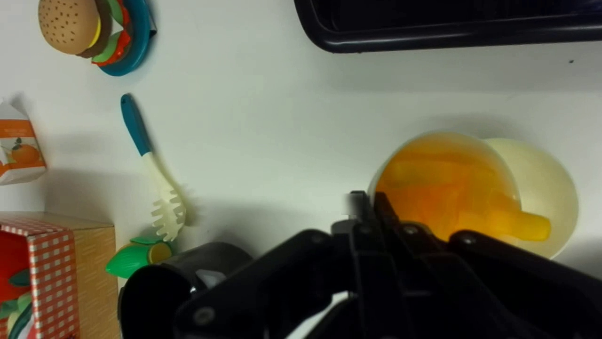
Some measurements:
**Question:** Of the surface at (531,155) and the surface at (74,243), which lies nearer to the camera?
**Answer:** the surface at (531,155)

**Question:** I'd like the distance from the camera to the checked box.
**Answer:** approximately 33.5cm

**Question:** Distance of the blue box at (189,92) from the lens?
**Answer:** not in frame

**Question:** Point to the pasta server, then give the depth in cm.
**Answer:** (135,125), 36.4cm

**Question:** how much behind the surface at (491,76) is the black pot at (221,256)
**Answer:** approximately 5.8cm

**Question:** Locate a black tray and estimate the distance from the camera (cm).
**Answer:** (423,39), 22.3cm

